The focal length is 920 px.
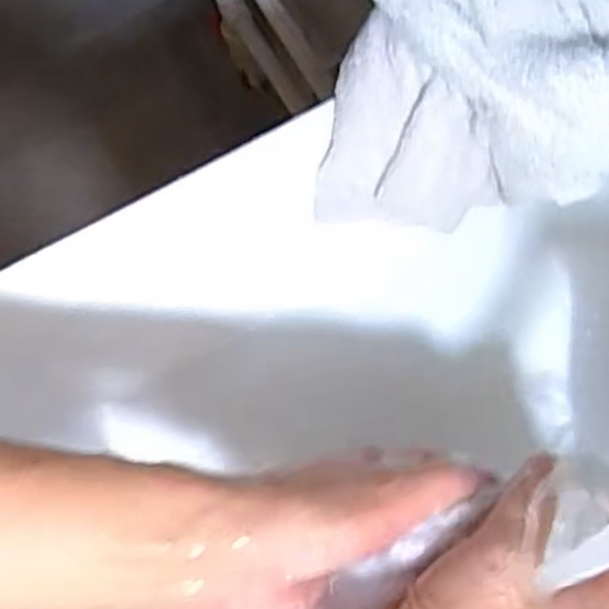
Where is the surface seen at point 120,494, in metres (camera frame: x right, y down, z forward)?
(-0.069, 0.071, 0.360)

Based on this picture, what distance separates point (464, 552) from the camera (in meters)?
0.375

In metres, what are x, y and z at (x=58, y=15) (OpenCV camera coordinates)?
(-0.423, -0.496, 1.551)

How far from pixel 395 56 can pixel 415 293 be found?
153 millimetres

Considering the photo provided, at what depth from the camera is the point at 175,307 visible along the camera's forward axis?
0.520 metres

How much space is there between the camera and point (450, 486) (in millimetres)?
398

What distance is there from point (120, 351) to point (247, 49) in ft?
2.742

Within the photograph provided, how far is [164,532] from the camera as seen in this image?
1.189 feet

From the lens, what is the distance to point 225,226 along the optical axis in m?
0.506

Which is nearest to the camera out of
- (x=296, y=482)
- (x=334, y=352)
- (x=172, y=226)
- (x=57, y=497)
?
(x=57, y=497)

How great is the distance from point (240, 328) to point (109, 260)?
0.102 meters

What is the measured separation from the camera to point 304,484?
389 millimetres

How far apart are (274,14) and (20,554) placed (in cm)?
80.9

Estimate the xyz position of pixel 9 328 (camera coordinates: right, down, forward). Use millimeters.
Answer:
(-154, 12, 494)

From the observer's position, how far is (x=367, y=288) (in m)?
0.547

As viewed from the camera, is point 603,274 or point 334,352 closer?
point 603,274

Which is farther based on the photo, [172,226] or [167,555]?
[172,226]

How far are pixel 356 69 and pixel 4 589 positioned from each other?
288mm

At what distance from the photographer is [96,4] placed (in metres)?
1.536

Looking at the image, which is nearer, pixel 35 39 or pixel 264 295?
pixel 264 295

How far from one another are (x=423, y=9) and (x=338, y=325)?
0.687 ft

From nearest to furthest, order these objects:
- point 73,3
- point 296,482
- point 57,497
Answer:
point 57,497 → point 296,482 → point 73,3

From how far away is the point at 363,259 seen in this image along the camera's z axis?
53.8cm
